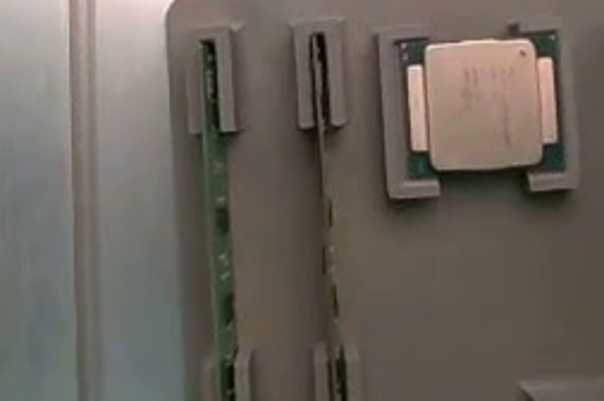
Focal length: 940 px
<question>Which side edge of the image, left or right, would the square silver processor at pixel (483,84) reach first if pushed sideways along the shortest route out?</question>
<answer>right</answer>
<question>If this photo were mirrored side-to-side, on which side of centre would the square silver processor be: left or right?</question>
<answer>left</answer>
